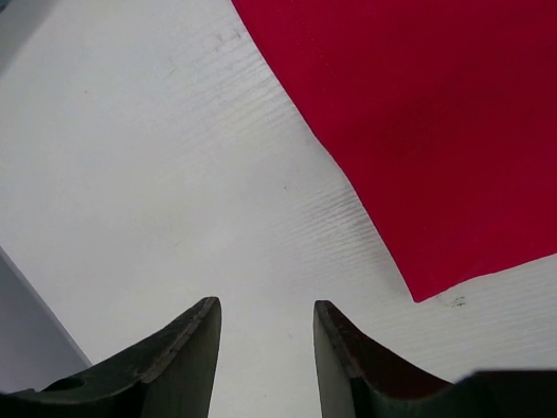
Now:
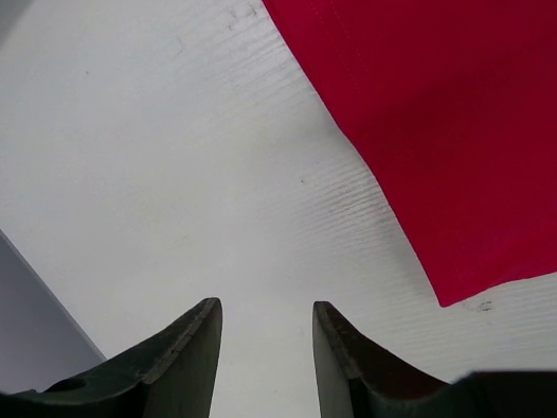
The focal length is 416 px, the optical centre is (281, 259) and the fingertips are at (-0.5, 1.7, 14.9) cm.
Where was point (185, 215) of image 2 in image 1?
[177, 224]
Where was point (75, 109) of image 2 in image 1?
[73, 126]
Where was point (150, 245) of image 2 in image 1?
[143, 254]
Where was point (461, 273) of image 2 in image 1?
[433, 269]
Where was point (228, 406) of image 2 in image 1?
[220, 415]
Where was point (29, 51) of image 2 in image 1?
[31, 73]
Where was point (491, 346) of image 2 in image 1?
[467, 340]
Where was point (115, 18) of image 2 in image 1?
[113, 42]
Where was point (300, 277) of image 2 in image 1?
[287, 280]
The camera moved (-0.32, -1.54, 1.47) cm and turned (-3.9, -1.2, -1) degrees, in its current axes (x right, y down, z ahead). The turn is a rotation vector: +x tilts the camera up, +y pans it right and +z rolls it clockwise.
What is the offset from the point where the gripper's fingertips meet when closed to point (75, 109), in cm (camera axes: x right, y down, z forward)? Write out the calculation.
In image 1: (73, 126)
Lens distortion: small
With the camera's turn undone = (73, 126) rotated by (3.9, 1.2, 1) degrees = (81, 92)
Disparity in y = 92 − 109 = -17 px
Pixels from centre = 92 − 259 = -167 px
Depth = (focal length × move down − pixels from centre × move ahead) / disparity = (416 × (-1.54) − (-167) × 1.47) / (-17) = (-640.64 − (-245.49)) / (-17) = -395.15 / (-17) = 23.2 cm
Right of the camera ≈ -11.6 cm
Down from the camera ≈ -8.5 cm
From the fingertips = (right, down, depth) − fingertips = (-11.6, -8.5, 23.2) − (-0.5, 1.7, 14.9) = (-11.1, -10.2, 8.3) cm
If I closed now, would that point be between the fingertips? no
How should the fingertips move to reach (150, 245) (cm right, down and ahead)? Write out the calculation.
In image 1: (143, 254)
Lens distortion: small
With the camera's turn undone = (143, 254) rotated by (3.9, 1.2, 1) degrees = (153, 223)
Disparity in y = 223 − 245 = -22 px
Pixels from centre = 223 − 259 = -36 px
Depth = (focal length × move down − pixels from centre × move ahead) / disparity = (416 × (-1.54) − (-36) × 1.47) / (-22) = (-640.64 − (-52.92)) / (-22) = -587.72 / (-22) = 26.7 cm
Right of the camera = (x − centre x) × depth / focal length = (150 − 281) × 26.7 / 416 = -8.4 cm
Down from the camera = (y − centre y) × depth / focal length = (245 − 259) × 26.7 / 416 = -0.9 cm
From the fingertips = (right, down, depth) − fingertips = (-8.4, -0.9, 26.7) − (-0.5, 1.7, 14.9) = (-7.9, -2.6, 11.8) cm
If I closed now, would that point be between the fingertips? no
